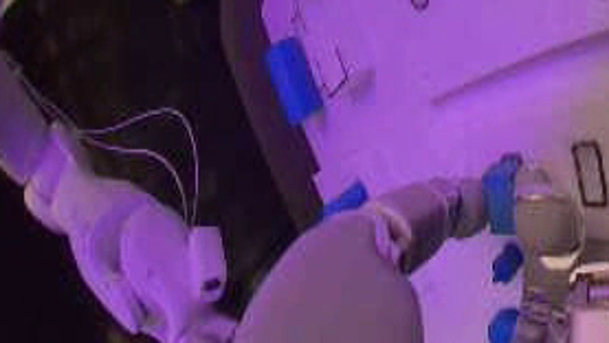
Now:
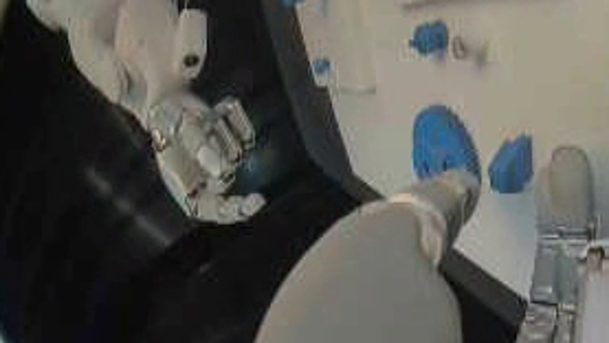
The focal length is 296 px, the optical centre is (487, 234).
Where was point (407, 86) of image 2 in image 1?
[476, 295]
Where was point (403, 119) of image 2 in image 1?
[471, 318]
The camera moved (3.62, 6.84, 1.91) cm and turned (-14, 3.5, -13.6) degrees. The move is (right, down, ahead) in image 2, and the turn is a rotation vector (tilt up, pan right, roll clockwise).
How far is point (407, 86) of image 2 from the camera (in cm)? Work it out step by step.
In image 1: (476, 295)
Lens distortion: too large to triangulate
Estimated depth: about 21.3 cm
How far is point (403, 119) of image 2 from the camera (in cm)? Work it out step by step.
In image 1: (471, 318)
Lens distortion: too large to triangulate
Estimated depth: about 24.2 cm
